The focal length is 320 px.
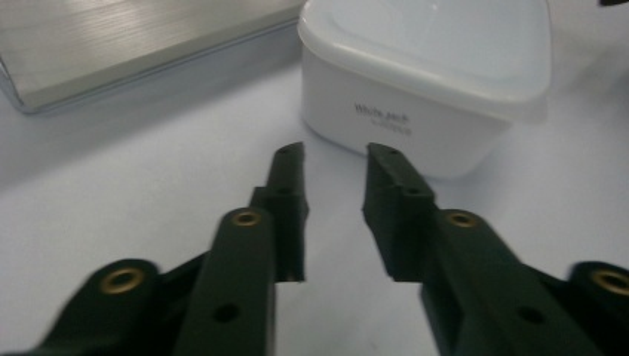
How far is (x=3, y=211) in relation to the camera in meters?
0.145

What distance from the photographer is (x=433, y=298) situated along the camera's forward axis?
73mm

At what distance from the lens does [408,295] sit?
14.0cm

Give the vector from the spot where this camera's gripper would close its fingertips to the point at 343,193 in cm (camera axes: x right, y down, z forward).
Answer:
(0.5, 0.6, 5.6)

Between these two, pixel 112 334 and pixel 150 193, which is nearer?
pixel 112 334

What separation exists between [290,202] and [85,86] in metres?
0.171

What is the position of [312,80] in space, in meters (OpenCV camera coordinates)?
(-0.001, -0.047, 0.155)

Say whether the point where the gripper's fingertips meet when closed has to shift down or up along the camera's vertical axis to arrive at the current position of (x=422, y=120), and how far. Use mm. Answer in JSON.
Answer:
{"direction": "up", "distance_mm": 28}

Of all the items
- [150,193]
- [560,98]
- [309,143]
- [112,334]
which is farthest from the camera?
[560,98]

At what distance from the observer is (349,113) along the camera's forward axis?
16.0 cm

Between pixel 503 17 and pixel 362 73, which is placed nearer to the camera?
pixel 362 73

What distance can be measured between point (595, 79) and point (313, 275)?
27.8 centimetres

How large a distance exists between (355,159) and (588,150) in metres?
0.154

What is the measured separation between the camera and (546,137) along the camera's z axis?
8.20 inches

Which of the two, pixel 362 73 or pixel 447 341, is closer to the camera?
pixel 447 341

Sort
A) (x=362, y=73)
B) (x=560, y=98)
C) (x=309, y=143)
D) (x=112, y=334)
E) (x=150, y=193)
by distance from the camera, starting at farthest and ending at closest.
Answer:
1. (x=560, y=98)
2. (x=309, y=143)
3. (x=150, y=193)
4. (x=362, y=73)
5. (x=112, y=334)

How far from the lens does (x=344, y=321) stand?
13.1 cm

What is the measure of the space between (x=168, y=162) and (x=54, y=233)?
0.058 meters

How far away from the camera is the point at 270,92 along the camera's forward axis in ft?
0.682

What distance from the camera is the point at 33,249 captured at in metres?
0.136

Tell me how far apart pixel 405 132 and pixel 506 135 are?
94 mm

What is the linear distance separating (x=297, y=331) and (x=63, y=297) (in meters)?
0.094

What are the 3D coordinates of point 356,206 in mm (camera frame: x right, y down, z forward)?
(21, 15, 164)

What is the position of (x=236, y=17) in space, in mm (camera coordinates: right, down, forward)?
(-55, -114, 227)

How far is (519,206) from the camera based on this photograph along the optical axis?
17.4 cm

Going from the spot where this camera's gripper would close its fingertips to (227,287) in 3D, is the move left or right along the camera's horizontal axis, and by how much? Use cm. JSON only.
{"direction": "left", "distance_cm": 2.6}

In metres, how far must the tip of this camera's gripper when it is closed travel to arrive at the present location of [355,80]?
0.056
